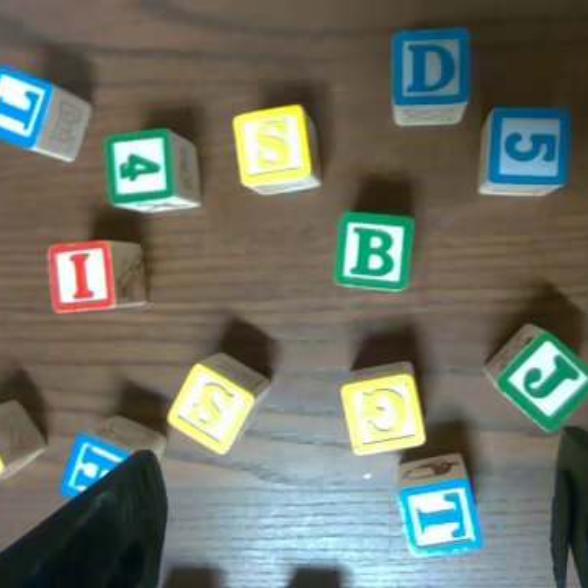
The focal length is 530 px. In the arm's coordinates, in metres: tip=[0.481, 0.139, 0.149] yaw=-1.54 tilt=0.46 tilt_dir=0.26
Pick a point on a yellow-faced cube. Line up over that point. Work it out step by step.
Yellow-faced cube: at (379, 394)
Going straight down, the gripper lands at: (379, 383)
Error right in the picture ≈ 0.000 m
Error up in the picture ≈ -0.004 m
Picture right, in the arm's axes = (cos(yaw), sin(yaw)) = (cos(-1.54), sin(-1.54)) = (0.031, -1.000)
Picture up, in the arm's axes = (-sin(yaw), cos(yaw)) = (1.000, 0.031)
Move = error right × picture right + error up × picture up = 0.000 × (0.031, -1.000) + (-0.004) × (1.000, 0.031) = (-0.004, 0.000) m
New position = tip + move = (0.481, 0.139) + (-0.004, 0.000) = (0.477, 0.139) m
Length of the move = √((-0.004)² + 0.000²) = 0.004 m
Lined up before the move (within 0.02 m)? 0.004 < 0.02, so yes
